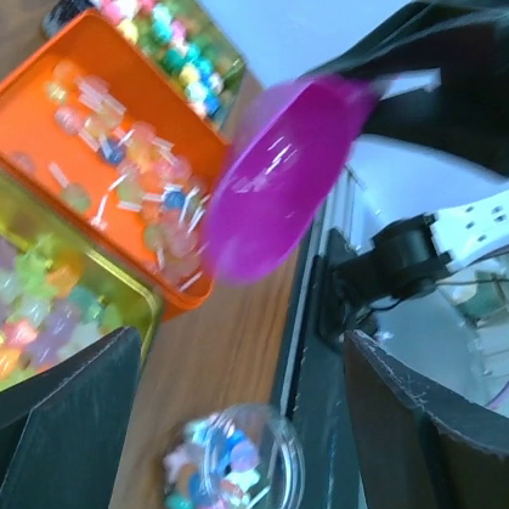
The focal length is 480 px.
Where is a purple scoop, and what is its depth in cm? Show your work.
Position in the image: (298, 133)
Endpoints: (224, 276), (328, 75)
Span in pixels = √((328 − 224)² + (276 − 75)²) = 226 px
True span ≈ 10.5 cm
Depth = focal length × true span ÷ span in pixels = 480 × 10.5 ÷ 226 = 22.3 cm
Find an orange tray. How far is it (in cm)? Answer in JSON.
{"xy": [11, 120], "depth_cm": 33.0}
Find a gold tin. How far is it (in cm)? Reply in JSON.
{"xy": [4, 209], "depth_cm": 27.2}
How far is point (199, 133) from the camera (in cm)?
43.2
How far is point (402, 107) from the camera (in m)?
0.259
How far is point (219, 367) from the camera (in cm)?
40.3
